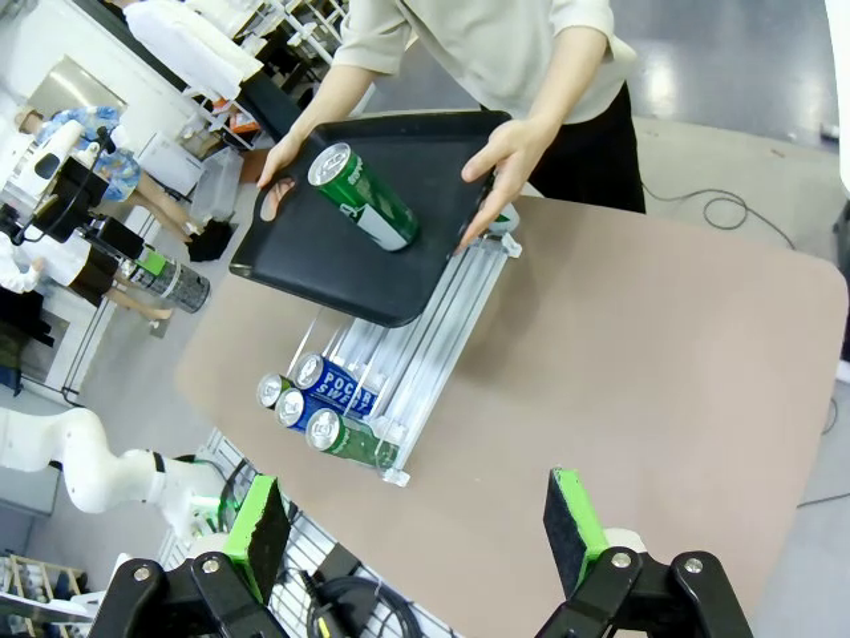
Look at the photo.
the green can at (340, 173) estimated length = 139 mm.
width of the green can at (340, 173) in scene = 50 mm.
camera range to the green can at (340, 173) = 453 mm.
